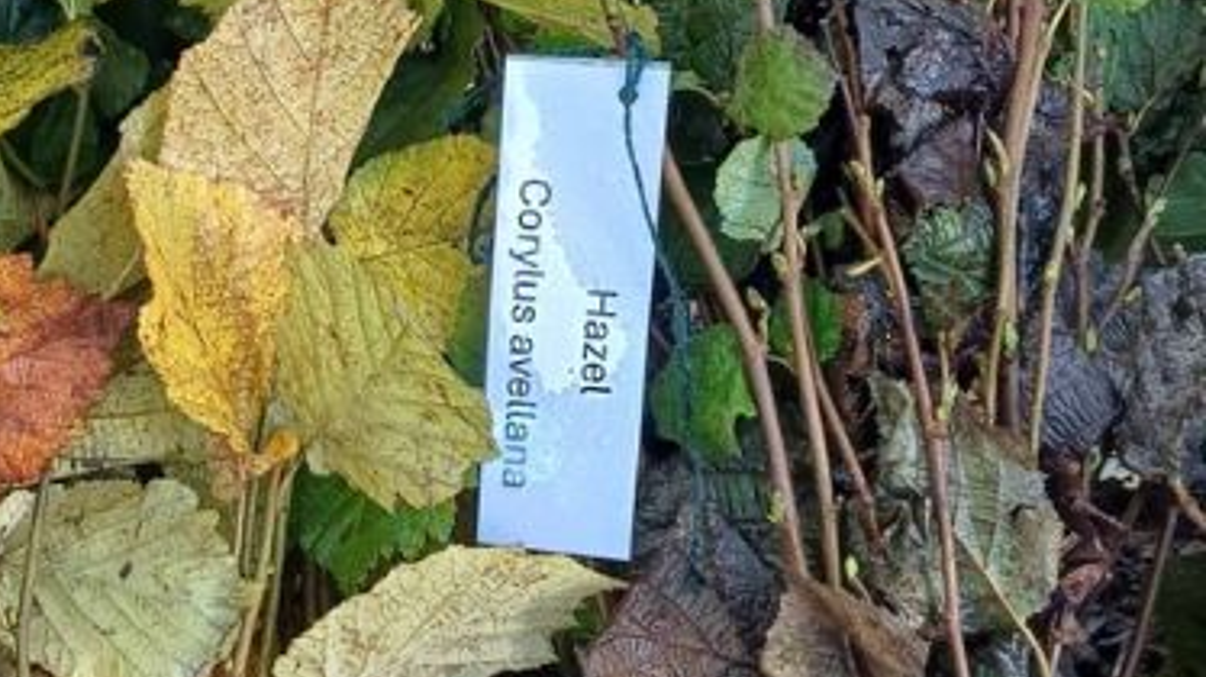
Prompt: Say the depth of the spot at column 740, row 533.
Options: 65 cm | 96 cm | 143 cm
Response: 96 cm

Prompt: Say the depth of the white plant tag at column 569, row 301.
Options: 58 cm | 97 cm
Response: 97 cm

Prompt: Say the depth of the dried leaf at column 430, row 643.
Options: 92 cm | 26 cm | 13 cm | 49 cm
Response: 92 cm

Prompt: Say the depth of the yellow leaf at column 211, row 294.
Options: 148 cm | 90 cm
Response: 90 cm

Prompt: Say the depth of the spot at column 730, row 365.
Options: 506 cm | 289 cm | 165 cm | 95 cm
Response: 95 cm

Prompt: Say the depth of the spot at column 162, row 652.
Options: 182 cm | 368 cm | 90 cm | 744 cm
Response: 90 cm

Prompt: what is distance of the brown leaf at column 288, row 82 to the camera
Options: 31 cm | 53 cm | 159 cm | 92 cm
Response: 92 cm

Prompt: How far are the white plant tag at column 569, row 301 and the brown leaf at column 288, row 82 from each other?
Options: 16 cm | 11 cm
Response: 11 cm

